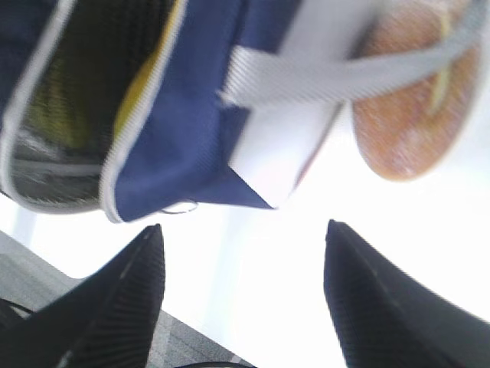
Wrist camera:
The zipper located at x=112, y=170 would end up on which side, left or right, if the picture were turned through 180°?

right

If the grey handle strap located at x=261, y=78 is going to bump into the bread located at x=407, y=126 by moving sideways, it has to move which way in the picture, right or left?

right

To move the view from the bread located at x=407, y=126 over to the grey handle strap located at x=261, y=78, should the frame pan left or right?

left

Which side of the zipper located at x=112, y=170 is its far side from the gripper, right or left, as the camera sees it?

left

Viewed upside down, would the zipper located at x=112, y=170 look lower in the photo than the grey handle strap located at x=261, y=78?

no

